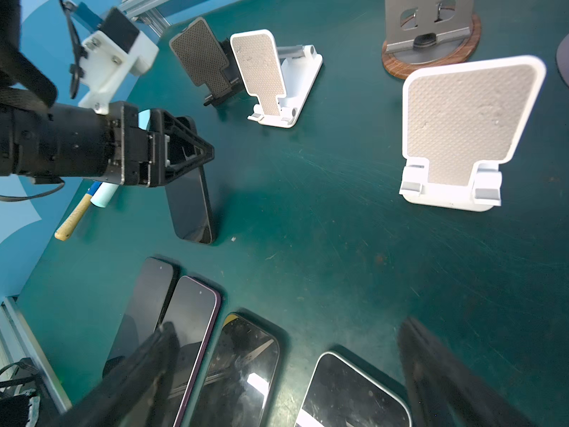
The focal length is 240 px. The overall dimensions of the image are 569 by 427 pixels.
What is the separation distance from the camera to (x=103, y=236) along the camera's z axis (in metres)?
0.43

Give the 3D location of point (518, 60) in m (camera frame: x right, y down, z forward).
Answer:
(0.120, -0.073, 0.118)

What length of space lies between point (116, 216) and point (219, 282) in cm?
28.0

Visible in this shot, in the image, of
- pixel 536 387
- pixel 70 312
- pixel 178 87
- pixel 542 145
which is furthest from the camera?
pixel 178 87

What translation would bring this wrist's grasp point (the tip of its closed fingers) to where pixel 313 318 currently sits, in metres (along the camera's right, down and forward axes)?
(0.028, 0.045, 0.126)

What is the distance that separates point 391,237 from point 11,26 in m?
0.29

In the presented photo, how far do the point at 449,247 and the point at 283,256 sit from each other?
147 mm

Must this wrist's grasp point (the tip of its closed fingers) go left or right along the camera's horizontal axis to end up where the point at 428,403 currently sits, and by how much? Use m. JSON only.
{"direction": "right", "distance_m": 0.049}

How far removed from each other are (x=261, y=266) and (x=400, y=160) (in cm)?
17.6

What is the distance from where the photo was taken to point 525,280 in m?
0.17

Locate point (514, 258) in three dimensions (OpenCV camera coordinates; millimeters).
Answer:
(164, 29, 174)

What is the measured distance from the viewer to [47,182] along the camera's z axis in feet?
0.59

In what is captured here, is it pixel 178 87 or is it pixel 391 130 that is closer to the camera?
pixel 391 130

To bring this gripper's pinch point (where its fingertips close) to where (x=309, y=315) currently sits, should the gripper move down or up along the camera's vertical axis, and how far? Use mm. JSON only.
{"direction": "down", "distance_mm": 43}

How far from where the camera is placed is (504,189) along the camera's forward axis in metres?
0.19

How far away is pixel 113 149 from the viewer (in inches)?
7.92

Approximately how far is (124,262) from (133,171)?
0.24 metres

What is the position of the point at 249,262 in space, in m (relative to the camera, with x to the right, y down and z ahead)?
(-0.039, 0.050, 0.273)

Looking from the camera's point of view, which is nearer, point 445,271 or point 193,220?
point 445,271

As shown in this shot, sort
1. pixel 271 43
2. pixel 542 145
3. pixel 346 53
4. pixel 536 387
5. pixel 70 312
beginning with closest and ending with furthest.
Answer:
pixel 536 387
pixel 542 145
pixel 271 43
pixel 346 53
pixel 70 312

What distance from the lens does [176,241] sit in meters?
0.34

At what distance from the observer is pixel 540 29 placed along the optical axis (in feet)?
0.68

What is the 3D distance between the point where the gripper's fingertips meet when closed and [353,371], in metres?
0.13

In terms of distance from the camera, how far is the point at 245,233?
0.946 ft

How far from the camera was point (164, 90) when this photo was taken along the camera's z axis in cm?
51.2

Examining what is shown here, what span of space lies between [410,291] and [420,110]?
5.07 inches

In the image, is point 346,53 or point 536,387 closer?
point 536,387
